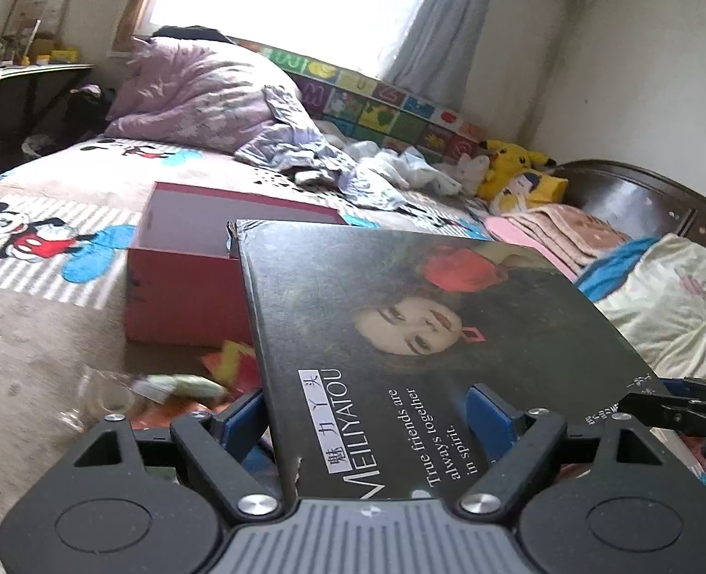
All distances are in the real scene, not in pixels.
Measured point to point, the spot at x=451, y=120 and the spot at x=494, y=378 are 191cm apart.
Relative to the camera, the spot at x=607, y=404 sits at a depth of 17cm.
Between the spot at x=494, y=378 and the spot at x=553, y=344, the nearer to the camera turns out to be the spot at x=494, y=378.
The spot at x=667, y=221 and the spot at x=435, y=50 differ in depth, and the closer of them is the spot at x=667, y=221.
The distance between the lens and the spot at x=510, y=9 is 154cm.
